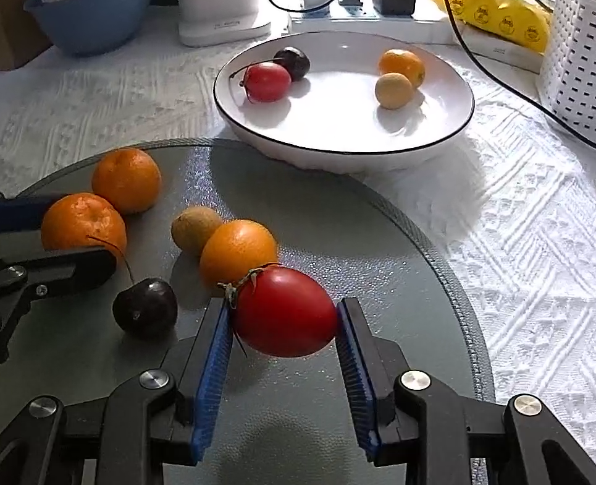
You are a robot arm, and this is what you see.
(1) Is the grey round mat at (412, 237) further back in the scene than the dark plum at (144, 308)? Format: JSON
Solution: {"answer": true}
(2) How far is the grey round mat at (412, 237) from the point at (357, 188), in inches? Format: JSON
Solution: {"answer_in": 1.7}
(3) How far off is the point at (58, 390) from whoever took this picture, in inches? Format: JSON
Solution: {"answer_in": 5.4}
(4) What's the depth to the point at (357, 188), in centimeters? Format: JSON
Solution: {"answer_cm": 20.9}
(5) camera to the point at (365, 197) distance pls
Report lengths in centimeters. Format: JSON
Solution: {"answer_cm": 20.5}
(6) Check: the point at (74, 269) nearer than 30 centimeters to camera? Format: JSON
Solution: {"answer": true}
